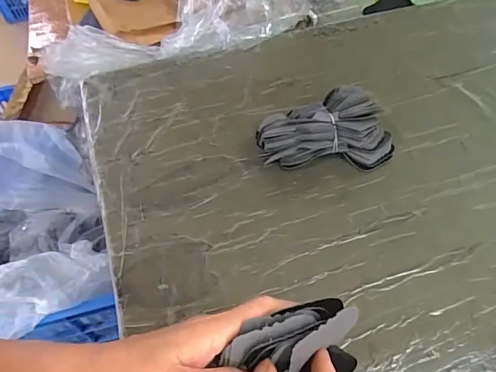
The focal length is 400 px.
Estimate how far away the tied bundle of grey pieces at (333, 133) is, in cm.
50.5
